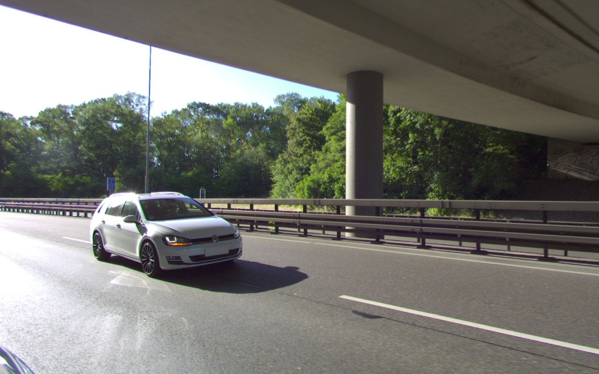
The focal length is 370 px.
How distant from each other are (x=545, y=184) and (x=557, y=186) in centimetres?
85

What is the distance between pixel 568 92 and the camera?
15.1m

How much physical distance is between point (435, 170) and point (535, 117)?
367 inches

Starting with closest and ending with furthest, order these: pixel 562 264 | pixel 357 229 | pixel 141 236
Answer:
pixel 562 264, pixel 141 236, pixel 357 229

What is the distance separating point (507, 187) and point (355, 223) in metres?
17.9

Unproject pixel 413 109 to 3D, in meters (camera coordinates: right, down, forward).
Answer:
(5.23, -3.43, 16.74)

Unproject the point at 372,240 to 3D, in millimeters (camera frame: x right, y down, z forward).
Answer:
(2071, 1480, 10437)

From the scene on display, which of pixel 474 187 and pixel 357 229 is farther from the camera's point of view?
pixel 474 187

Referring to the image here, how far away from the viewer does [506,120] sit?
18191 millimetres

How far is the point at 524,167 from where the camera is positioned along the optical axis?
28571mm

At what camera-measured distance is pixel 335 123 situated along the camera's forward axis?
149 feet

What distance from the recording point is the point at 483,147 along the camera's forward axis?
29.5 m

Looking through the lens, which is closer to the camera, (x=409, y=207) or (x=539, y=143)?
(x=409, y=207)

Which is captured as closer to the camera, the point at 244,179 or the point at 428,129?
the point at 428,129

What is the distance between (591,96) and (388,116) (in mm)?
13610

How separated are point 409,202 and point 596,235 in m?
3.80

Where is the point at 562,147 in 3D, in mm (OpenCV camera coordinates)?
(18513, -2722, 25353)

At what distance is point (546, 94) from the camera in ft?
47.6

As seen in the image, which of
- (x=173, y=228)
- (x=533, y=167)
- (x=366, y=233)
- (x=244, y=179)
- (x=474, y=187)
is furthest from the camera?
(x=244, y=179)

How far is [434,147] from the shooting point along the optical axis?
2595 centimetres

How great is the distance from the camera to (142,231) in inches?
324

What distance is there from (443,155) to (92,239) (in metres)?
24.8

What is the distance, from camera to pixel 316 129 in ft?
170
